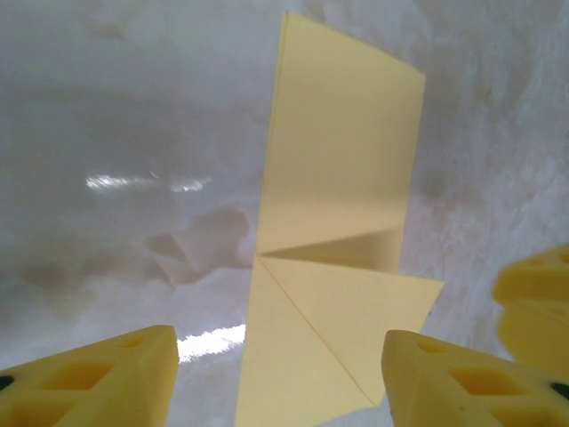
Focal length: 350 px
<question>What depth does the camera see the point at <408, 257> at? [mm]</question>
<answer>around 209 mm</answer>
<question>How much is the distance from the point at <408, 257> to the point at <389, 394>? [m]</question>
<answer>around 0.131 m</answer>
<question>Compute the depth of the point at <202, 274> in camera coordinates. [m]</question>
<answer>around 0.135 m</answer>
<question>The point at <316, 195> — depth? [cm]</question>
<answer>around 16.1 cm</answer>
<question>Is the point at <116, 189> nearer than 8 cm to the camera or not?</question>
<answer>no</answer>
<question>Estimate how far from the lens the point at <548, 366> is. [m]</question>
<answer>around 0.091 m</answer>
